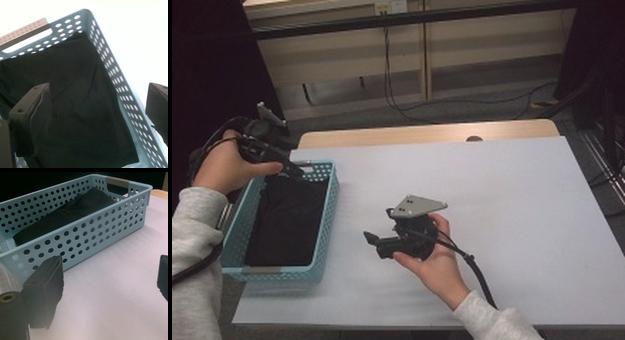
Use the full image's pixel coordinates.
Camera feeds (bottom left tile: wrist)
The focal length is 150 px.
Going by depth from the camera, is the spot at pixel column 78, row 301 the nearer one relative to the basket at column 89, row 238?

yes

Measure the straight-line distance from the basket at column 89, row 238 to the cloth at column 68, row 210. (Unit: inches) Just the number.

6.2

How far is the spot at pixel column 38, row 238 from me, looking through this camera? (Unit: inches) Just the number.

7.9

